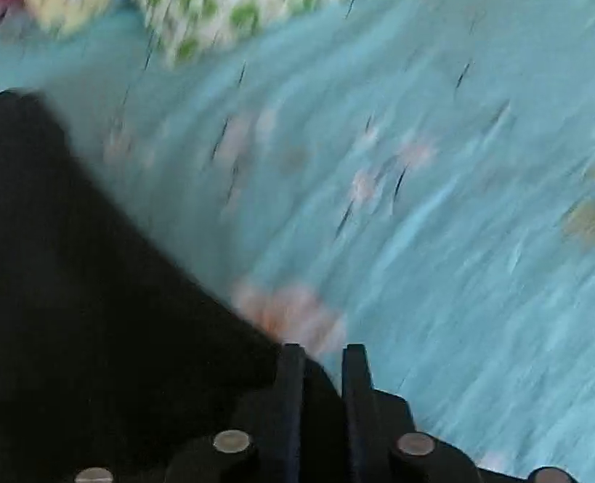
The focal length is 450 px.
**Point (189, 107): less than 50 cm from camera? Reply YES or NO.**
YES.

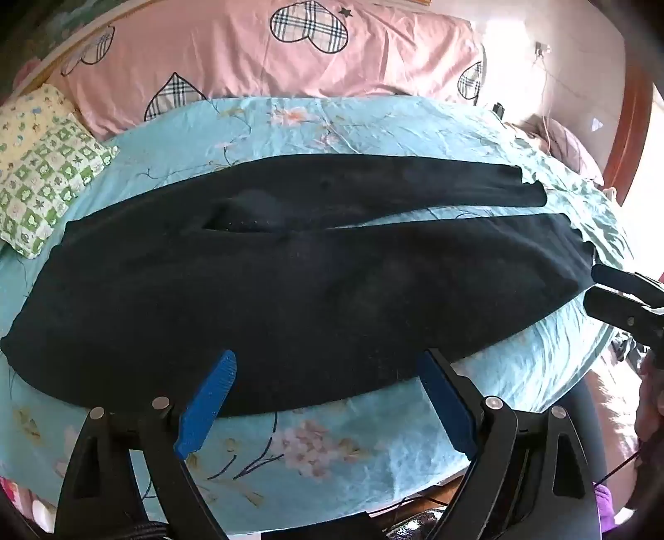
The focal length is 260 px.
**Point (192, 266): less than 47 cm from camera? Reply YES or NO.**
YES.

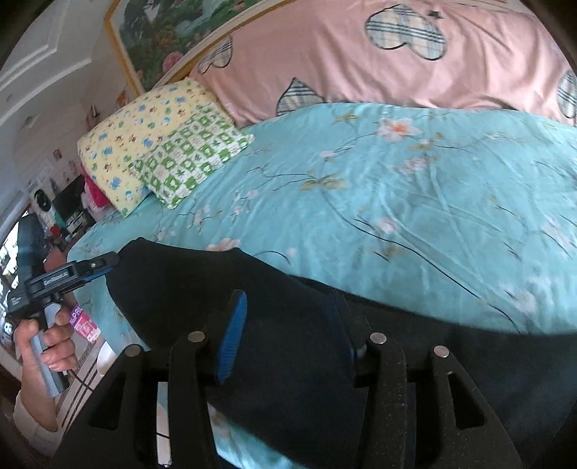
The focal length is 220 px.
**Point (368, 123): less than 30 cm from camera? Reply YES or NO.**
NO.

